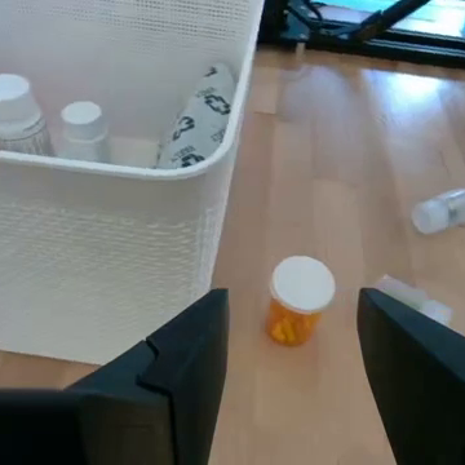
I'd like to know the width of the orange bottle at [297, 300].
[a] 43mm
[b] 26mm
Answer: [a] 43mm
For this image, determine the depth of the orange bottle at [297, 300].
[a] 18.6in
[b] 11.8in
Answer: [b] 11.8in
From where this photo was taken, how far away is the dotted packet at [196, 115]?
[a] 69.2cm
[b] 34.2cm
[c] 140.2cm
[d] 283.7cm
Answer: [b] 34.2cm
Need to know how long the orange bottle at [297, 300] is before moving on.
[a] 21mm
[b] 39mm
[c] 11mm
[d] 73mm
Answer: [d] 73mm
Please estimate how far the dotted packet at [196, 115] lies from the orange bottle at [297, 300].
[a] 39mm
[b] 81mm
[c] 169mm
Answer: [c] 169mm
